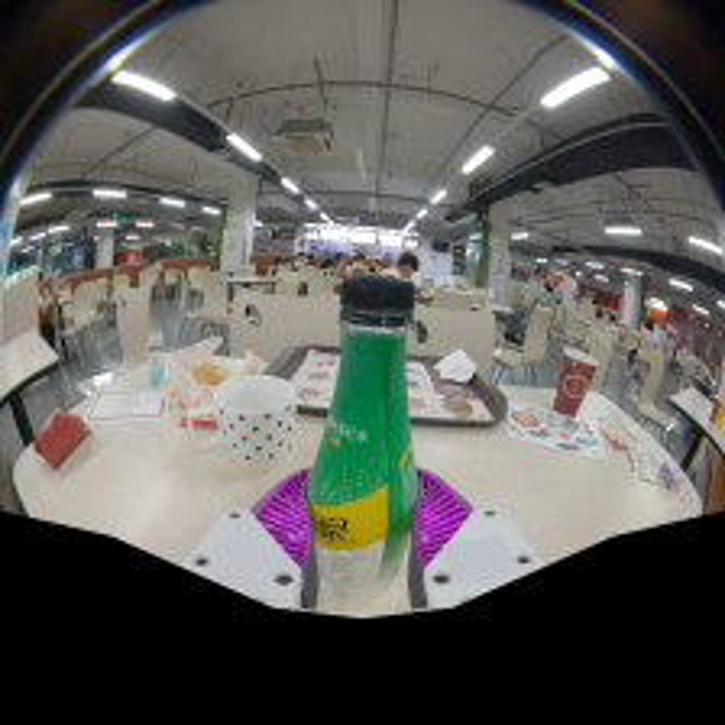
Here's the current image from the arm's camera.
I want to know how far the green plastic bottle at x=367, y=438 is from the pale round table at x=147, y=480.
roughly 0.29 m
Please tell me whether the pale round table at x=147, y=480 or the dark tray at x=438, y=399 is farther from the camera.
the dark tray
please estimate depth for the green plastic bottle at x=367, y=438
roughly 0.09 m
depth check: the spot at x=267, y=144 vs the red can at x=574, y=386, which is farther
the spot at x=267, y=144
